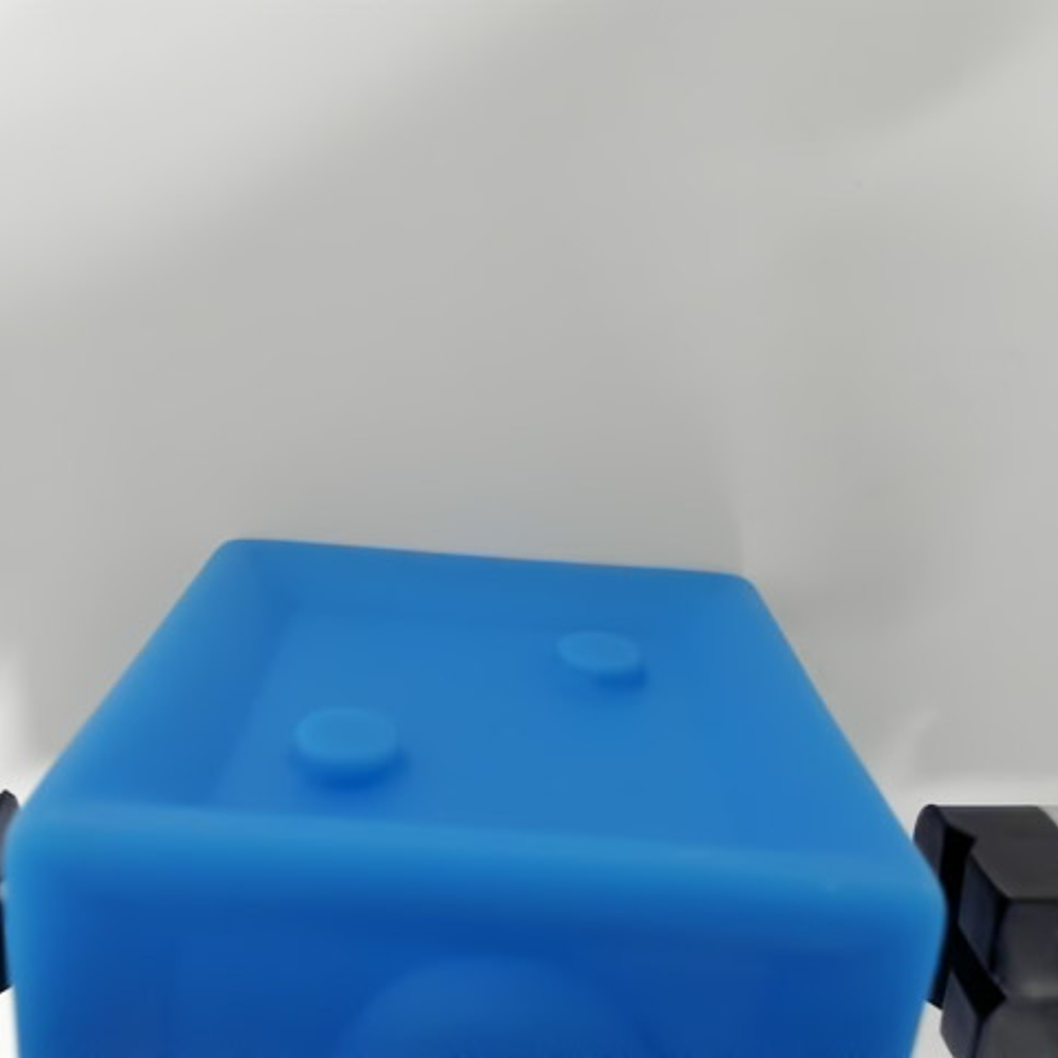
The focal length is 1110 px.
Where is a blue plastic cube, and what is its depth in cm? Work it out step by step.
Location: (397, 803)
Edges: (34, 800), (880, 800)
Size in pixels = 880 - 34 = 846 px
Physical size ≈ 5.4 cm
Distance = focal length · physical size / size in pixels = 1110 · 5.4 / 846 = 7.1 cm
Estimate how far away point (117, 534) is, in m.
0.11
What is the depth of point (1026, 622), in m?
0.11
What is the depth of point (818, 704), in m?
0.09
